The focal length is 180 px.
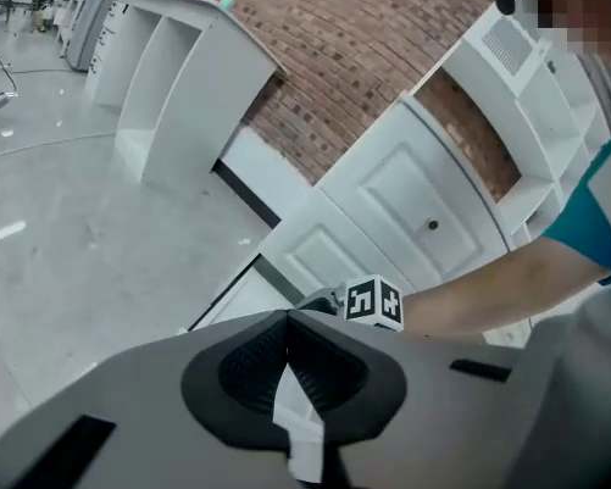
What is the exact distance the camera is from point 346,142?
0.861 m

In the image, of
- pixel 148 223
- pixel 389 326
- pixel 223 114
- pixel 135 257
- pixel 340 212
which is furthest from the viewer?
pixel 223 114

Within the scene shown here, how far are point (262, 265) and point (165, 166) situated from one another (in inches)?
25.49

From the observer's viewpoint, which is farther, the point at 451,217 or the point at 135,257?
the point at 135,257

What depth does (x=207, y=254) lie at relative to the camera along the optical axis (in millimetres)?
691

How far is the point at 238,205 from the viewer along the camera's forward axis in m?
1.008

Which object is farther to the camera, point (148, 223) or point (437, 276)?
point (148, 223)

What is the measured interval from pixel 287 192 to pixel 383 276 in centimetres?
79.4

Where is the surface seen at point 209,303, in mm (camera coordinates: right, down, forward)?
(-331, 212, 582)

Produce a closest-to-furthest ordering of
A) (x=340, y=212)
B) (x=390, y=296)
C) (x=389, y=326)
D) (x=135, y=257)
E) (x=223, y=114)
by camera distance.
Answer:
(x=389, y=326)
(x=390, y=296)
(x=340, y=212)
(x=135, y=257)
(x=223, y=114)

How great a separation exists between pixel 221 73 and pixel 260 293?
2.625 ft

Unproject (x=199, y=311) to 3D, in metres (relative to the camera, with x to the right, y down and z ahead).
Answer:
(-0.345, 0.232, 0.540)

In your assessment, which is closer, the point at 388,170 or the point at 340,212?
the point at 388,170

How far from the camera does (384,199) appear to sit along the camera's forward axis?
319 millimetres

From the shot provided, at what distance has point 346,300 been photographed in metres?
0.279

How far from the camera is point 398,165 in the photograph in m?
0.289

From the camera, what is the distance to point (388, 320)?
21.7 cm

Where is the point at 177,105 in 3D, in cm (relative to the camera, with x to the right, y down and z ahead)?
(-44.2, -48.4, 44.2)

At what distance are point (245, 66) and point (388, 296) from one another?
894 millimetres

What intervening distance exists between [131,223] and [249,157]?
729 millimetres

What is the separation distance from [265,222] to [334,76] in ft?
2.991

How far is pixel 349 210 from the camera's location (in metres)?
0.342

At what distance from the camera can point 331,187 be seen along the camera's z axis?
33.2 cm
